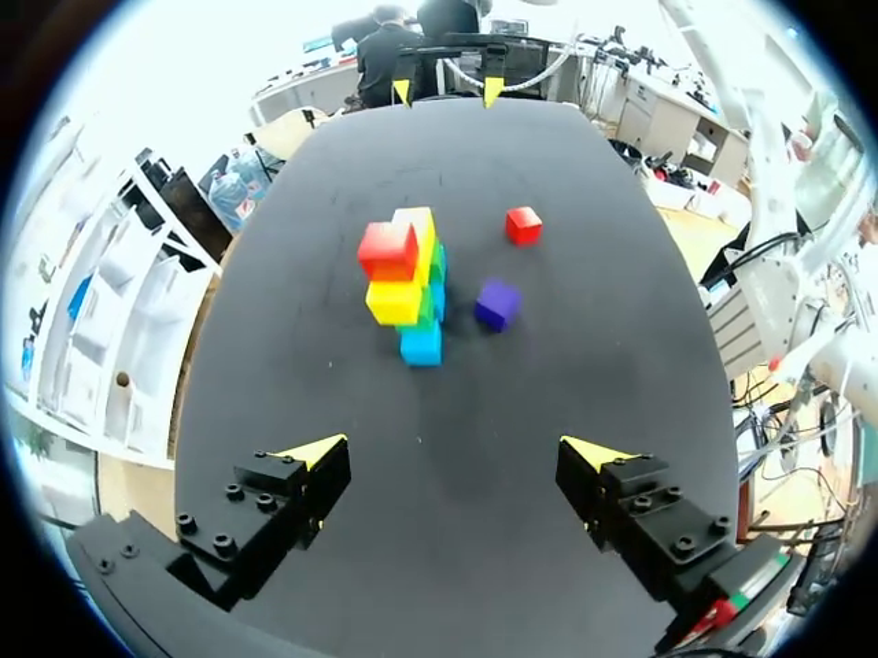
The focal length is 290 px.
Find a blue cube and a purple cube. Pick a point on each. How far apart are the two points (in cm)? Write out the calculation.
Blue cube: at (419, 343), depth ~ 23.6 cm
Purple cube: at (498, 302), depth ~ 24.8 cm
Gap across the image ~ 7.6 cm
Depth gap = 24.8 - 23.6 = 1.2 cm
Distance = sqrt(gap across the image**2 + depth gap**2) = sqrt(7.6**2 + 1.2**2) = 7.7 cm
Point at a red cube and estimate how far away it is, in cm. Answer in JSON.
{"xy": [523, 222], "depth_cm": 28.9}
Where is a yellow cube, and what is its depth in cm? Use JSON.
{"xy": [391, 300], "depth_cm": 18.5}
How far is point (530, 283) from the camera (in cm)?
29.1
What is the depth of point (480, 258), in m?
0.309
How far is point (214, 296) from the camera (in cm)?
32.0
